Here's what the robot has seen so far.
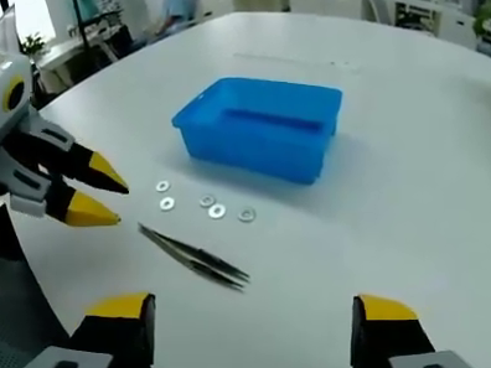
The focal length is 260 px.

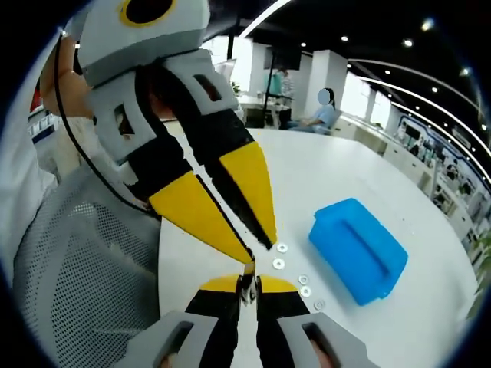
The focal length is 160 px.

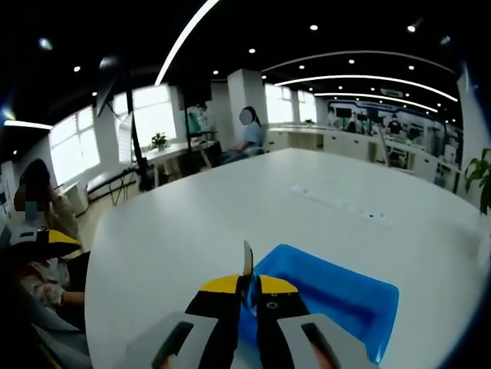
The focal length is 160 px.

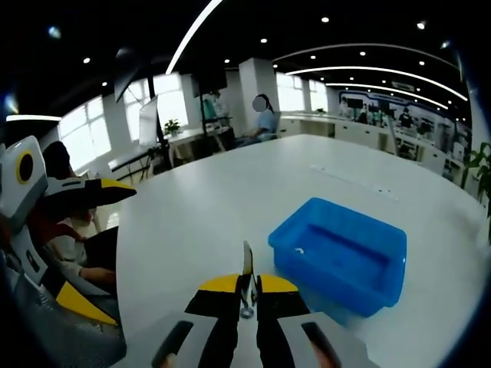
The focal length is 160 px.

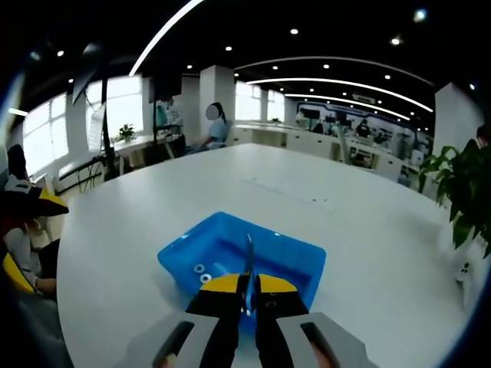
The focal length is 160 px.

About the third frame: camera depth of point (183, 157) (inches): 91.2
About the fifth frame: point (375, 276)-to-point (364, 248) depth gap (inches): 2.3
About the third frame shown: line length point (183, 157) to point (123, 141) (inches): 68.8
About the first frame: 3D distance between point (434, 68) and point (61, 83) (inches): 124.4
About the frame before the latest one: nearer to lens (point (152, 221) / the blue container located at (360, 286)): blue container located at (360, 286)
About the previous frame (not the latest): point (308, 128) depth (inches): 115.9
